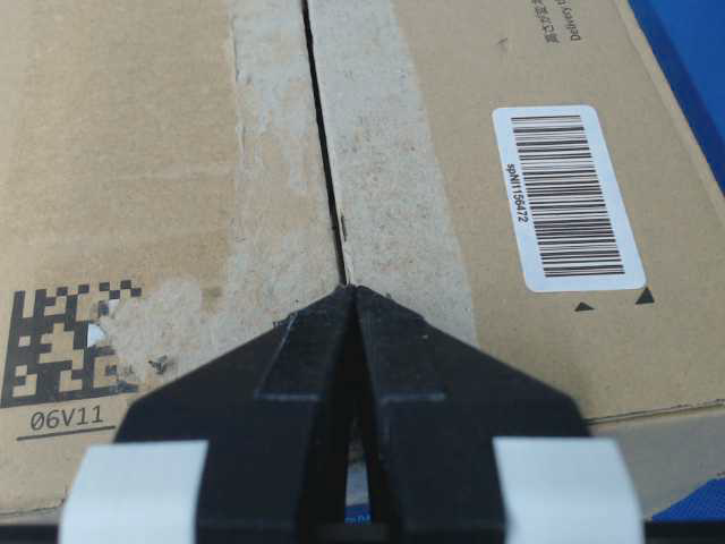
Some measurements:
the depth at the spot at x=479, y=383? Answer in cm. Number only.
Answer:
10.1
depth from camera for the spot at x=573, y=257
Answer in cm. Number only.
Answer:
17.3
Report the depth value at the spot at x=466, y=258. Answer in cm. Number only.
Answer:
17.2
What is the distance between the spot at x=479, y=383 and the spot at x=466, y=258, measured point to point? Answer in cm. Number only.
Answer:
7.4
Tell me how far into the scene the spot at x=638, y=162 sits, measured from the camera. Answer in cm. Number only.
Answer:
18.7
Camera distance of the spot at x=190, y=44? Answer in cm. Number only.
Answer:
20.7
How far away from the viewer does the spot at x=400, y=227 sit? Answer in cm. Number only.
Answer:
17.7
